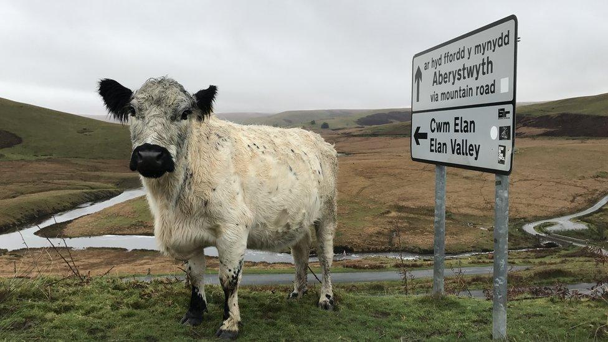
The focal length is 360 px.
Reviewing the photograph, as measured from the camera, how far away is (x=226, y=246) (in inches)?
221

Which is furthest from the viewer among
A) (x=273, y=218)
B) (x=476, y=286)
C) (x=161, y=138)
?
(x=476, y=286)

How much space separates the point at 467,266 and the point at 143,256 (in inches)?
1178

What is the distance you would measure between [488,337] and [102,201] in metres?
72.2

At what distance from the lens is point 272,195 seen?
6.39m

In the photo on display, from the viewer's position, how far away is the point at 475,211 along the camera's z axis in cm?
4844

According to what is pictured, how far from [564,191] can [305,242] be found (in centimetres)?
6150

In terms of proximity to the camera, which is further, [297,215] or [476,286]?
[476,286]

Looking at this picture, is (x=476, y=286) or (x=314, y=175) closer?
(x=314, y=175)

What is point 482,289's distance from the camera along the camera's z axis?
1909 cm

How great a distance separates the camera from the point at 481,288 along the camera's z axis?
19.4 metres

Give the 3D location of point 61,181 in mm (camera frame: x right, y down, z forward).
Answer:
(-52341, 2284, 77812)

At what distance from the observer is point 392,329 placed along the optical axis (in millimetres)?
6602

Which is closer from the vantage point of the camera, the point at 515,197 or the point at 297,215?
the point at 297,215

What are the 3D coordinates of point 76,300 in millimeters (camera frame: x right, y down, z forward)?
(-4179, 2378, 6621)

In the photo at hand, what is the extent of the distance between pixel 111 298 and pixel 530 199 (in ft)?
190

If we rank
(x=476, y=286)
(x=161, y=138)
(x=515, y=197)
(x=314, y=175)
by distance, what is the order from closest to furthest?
(x=161, y=138) → (x=314, y=175) → (x=476, y=286) → (x=515, y=197)

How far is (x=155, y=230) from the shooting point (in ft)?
19.6

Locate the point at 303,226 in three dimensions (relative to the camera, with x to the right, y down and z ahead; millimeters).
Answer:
(-6, 1112, 7234)

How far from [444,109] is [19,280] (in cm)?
885

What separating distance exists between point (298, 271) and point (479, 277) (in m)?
19.1

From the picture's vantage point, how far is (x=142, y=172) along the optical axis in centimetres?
484

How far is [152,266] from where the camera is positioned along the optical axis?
102 feet
